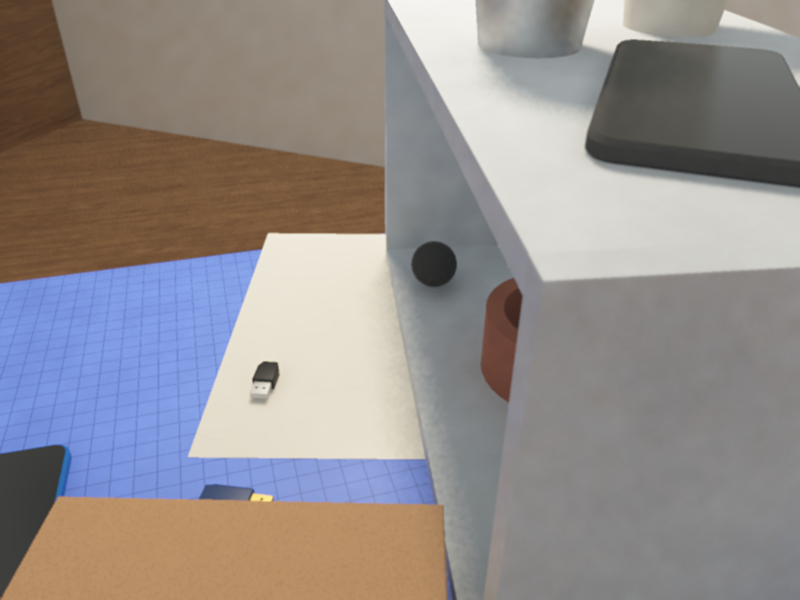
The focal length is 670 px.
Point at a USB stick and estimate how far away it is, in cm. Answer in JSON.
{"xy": [264, 379], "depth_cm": 45.9}
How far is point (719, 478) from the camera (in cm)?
20.8
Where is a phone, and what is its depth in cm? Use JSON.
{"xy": [699, 112], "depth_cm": 24.2}
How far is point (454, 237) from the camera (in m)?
0.605
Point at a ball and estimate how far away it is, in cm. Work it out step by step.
Location: (434, 264)
Endpoints: (411, 264), (456, 264)
Span in the image = 456 - 411 = 45 px
True span ~ 3.6 cm
Depth = focal length * true span / span in the image = 670 * 3.6 / 45 = 53.6 cm
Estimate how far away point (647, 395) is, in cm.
18.4
